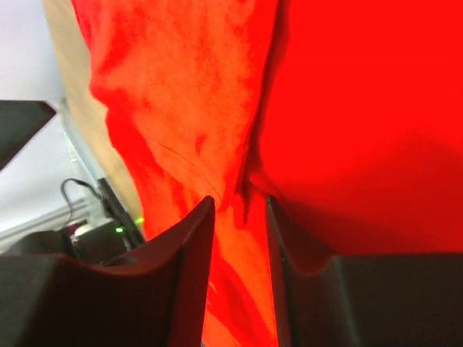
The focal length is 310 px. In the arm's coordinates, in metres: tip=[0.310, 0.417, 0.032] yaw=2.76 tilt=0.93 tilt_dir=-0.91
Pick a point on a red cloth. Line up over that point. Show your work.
Red cloth: at (374, 131)
Going straight down, the gripper lands at: (243, 200)
Offset right in the picture ≈ 0.058 m
Offset up in the picture ≈ 0.050 m
Picture right, in the arm's axes = (cos(yaw), sin(yaw)) = (cos(2.76), sin(2.76)) = (-0.928, 0.372)
Picture up, in the arm's axes = (-sin(yaw), cos(yaw)) = (-0.372, -0.928)
Move = offset right × picture right + offset up × picture up = 0.058 × (-0.928, 0.372) + 0.050 × (-0.372, -0.928) = (-0.072, -0.025) m
Target = tip + move = (0.310, 0.417) + (-0.072, -0.025) = (0.238, 0.392) m
Length of the move = √((-0.072)² + (-0.025)²) = 0.076 m
Lined up before the move (within 0.02 m)? 0.076 ≥ 0.02, so no
